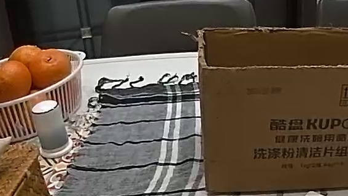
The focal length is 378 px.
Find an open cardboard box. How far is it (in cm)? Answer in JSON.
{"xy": [306, 118], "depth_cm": 35.6}
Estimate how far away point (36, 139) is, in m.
0.557
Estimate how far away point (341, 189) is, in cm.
40.8
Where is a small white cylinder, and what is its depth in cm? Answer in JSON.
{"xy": [50, 127], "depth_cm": 49.4}
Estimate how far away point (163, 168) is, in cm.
47.1
